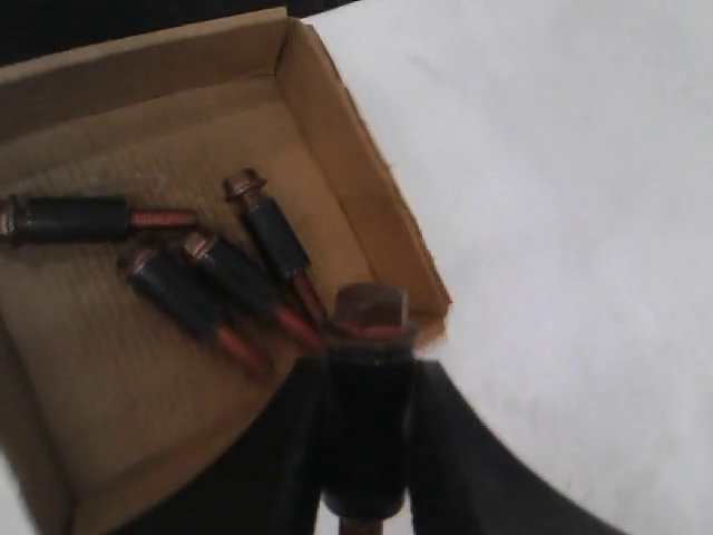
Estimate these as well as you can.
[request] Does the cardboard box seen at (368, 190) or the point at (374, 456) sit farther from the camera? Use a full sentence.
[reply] Between the cardboard box seen at (368, 190) and the point at (374, 456), the more distant from the lens is the cardboard box seen at (368, 190).
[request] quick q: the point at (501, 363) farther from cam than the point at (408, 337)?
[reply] Yes.
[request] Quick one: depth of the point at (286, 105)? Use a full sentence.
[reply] The image puts the point at (286, 105) at a depth of 27.2 cm.
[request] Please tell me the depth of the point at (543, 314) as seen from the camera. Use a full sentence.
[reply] Looking through the camera, the point at (543, 314) is about 30.8 cm away.
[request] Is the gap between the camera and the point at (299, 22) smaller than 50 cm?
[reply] Yes.
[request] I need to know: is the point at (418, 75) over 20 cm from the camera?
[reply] Yes.
